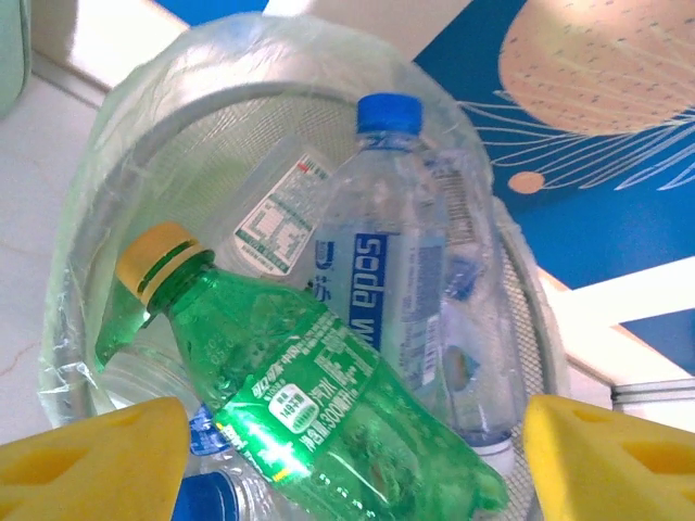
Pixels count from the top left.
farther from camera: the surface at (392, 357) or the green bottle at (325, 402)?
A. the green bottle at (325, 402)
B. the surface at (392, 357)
B
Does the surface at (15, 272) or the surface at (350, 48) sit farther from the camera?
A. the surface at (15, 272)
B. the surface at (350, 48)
A
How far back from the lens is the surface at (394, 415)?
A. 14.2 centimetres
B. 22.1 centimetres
A
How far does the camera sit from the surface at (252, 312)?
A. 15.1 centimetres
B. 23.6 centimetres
A
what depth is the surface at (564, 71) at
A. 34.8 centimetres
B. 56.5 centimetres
A
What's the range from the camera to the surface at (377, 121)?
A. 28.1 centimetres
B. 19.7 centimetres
B
